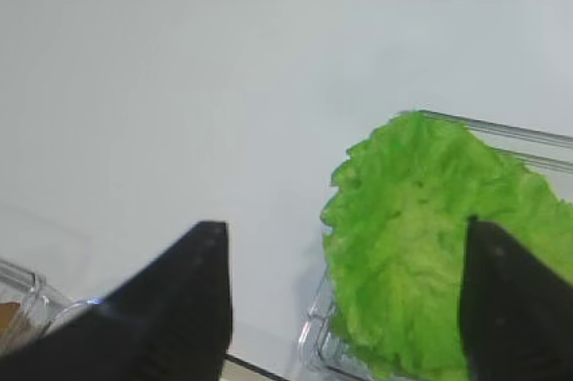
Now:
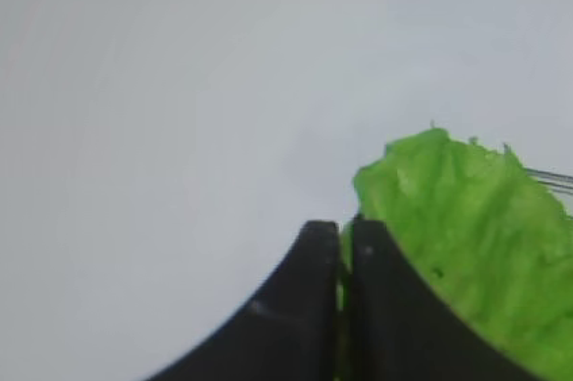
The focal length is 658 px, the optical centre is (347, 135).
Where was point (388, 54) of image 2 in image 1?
[371, 40]
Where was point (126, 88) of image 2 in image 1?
[174, 55]
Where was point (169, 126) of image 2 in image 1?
[210, 85]
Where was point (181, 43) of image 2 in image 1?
[216, 24]
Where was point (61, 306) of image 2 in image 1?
[138, 206]
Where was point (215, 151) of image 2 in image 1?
[246, 104]
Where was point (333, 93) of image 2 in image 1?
[331, 66]
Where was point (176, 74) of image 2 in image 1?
[213, 47]
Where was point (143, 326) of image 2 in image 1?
[200, 218]
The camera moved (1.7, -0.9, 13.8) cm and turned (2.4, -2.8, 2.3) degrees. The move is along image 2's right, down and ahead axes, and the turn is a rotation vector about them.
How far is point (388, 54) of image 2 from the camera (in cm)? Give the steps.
Same point in image 1: (371, 40)
Lens distortion: small
Without the rotation = (371, 40) rotated by (-2.4, 2.8, -2.3) degrees = (400, 66)
Parallax in x = 400 - 388 = 12 px
Pixels from centre = 400 - 347 = 53 px
Depth = (focal length * move right - pixels from centre * move ahead) / parallax = (658 * 1.7 - 53 * 13.8) / 12 = (1118.6 - 731.4) / 12 = 387.2 / 12 = 32.3 cm
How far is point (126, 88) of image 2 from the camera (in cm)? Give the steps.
Same point in image 1: (174, 55)
Lens distortion: small
Without the rotation = (174, 55) rotated by (-2.4, 2.8, -2.3) degrees = (206, 90)
Parallax in x = 206 - 126 = 80 px
Pixels from centre = 206 - 347 = -141 px
Depth = (focal length * move right - pixels from centre * move ahead) / parallax = (658 * 1.7 - (-141) * 13.8) / 80 = (1118.6 - (-1945.8)) / 80 = 3064.4 / 80 = 38.3 cm
